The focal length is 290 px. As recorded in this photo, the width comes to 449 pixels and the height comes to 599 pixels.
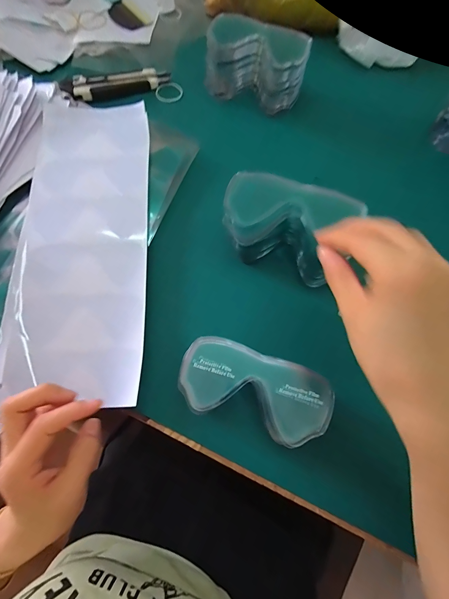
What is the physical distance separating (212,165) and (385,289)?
0.310m

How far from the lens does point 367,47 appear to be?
0.420 m

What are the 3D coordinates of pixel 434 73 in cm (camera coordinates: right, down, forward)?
(30.9, -33.2, 42.6)

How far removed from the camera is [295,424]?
261 mm

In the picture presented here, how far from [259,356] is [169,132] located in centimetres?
33.6

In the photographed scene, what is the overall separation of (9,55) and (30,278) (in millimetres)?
422

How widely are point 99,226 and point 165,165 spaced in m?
0.120

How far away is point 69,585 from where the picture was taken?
201mm

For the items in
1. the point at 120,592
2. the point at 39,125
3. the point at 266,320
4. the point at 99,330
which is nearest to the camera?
the point at 120,592

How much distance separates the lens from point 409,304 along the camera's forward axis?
164mm

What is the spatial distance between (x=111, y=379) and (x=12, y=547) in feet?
0.468

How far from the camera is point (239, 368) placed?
0.273m

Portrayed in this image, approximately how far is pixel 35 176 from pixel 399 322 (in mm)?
443

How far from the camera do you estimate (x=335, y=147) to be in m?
0.459

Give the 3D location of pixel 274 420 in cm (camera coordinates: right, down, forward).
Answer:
(4.6, 11.0, 26.4)

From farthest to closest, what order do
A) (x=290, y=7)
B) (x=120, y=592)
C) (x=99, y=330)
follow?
(x=290, y=7)
(x=99, y=330)
(x=120, y=592)

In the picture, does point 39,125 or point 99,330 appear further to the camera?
point 39,125

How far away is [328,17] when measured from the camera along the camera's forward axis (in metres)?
0.452

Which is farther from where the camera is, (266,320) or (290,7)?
(290,7)

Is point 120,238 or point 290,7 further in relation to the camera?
point 290,7

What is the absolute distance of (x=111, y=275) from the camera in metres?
0.335

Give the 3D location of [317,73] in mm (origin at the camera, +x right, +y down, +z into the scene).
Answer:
(143, -346, 444)

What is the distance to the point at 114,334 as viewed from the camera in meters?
0.316
